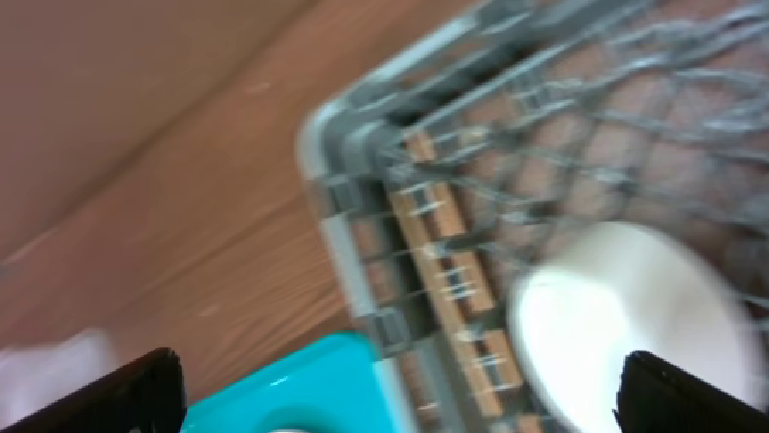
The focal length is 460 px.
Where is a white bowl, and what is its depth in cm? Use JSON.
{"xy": [625, 295], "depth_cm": 19.7}
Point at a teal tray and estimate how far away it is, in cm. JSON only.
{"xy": [314, 394], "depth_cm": 43.1}
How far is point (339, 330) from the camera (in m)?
0.419
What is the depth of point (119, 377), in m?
0.077
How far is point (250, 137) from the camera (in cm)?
47.4
